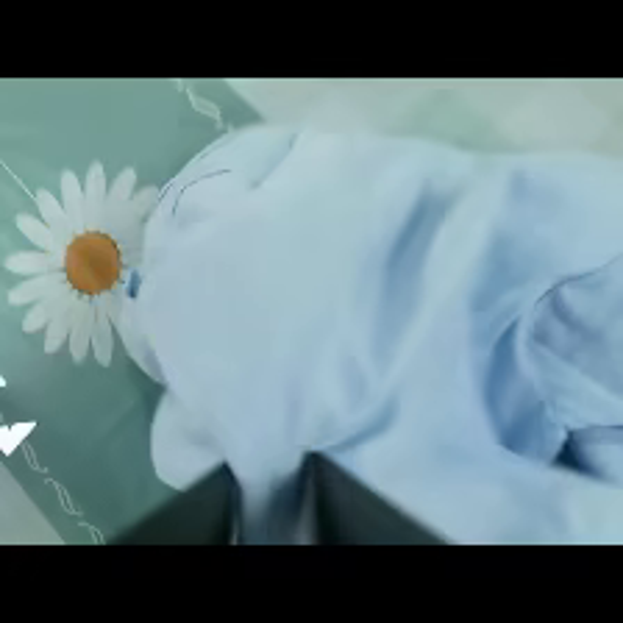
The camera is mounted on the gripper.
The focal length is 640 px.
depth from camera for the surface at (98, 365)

Approx. 0.393 meters

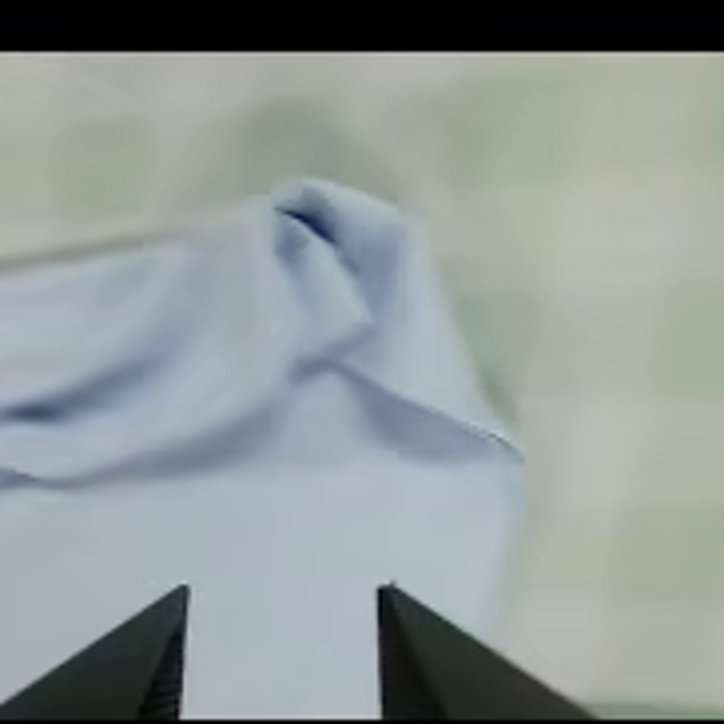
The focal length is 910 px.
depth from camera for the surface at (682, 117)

Approx. 0.311 meters

